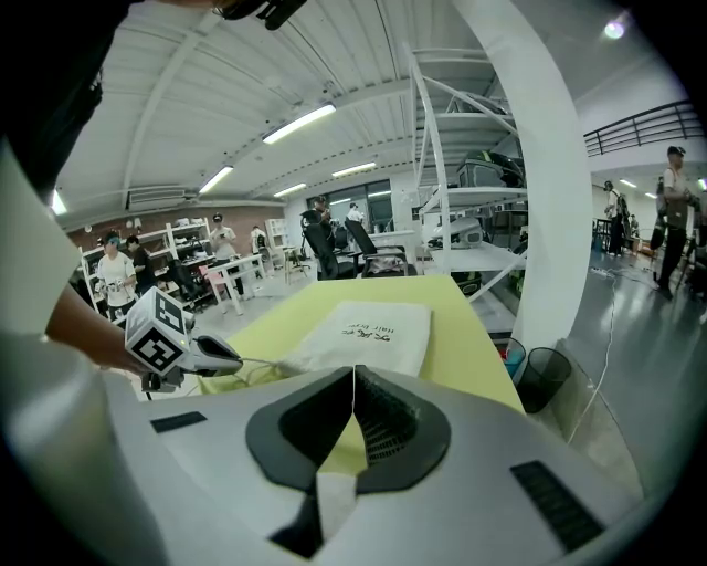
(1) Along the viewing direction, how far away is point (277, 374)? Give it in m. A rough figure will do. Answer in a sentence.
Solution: Relative to the camera, point (277, 374) sits at a depth of 0.27 m.
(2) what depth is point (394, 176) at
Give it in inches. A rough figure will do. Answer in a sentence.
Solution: From where the picture was taken, point (394, 176) is about 176 in away.
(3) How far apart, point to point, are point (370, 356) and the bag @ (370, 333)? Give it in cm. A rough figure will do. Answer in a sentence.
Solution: Between point (370, 356) and the bag @ (370, 333), the distance is 7 cm.
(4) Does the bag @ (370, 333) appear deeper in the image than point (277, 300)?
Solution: No
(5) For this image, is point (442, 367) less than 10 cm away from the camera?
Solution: No
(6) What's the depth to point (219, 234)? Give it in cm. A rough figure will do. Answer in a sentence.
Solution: The estimated depth of point (219, 234) from the camera is 232 cm.
